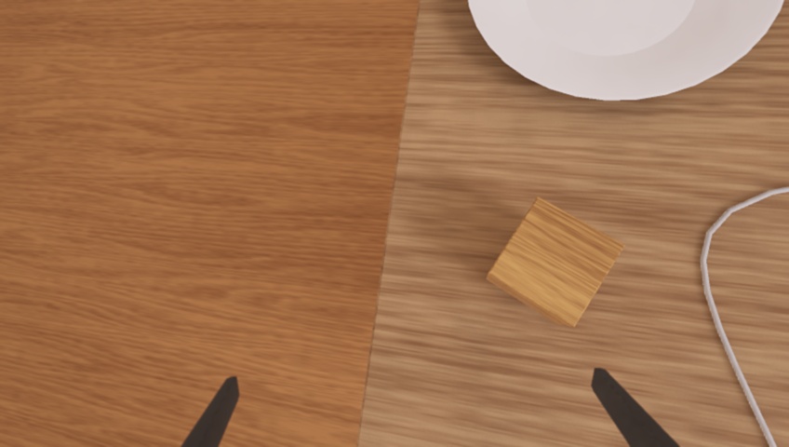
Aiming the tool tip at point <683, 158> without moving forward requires 7.5 inches to the right and 1.2 inches up.
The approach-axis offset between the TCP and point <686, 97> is 7.4 inches.
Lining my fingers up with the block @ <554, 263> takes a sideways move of 3.3 inches to the right.
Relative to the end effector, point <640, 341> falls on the right.
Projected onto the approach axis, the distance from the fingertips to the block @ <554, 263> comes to 4.2 inches.
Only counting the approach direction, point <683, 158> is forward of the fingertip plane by 6.6 inches.
